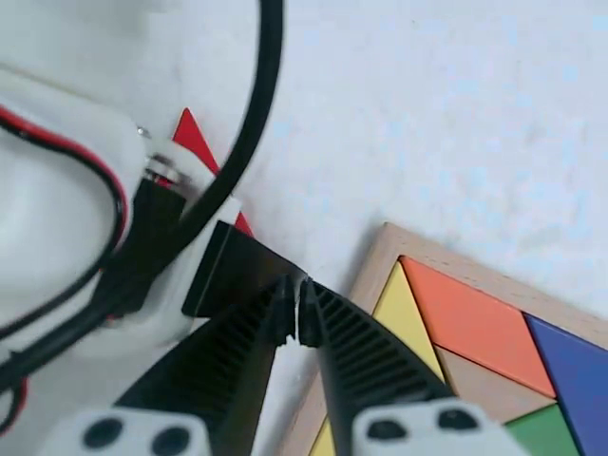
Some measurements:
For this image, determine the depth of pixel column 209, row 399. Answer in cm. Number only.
8.2
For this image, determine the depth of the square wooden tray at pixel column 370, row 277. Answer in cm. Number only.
17.1
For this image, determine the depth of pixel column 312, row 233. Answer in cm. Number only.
18.0
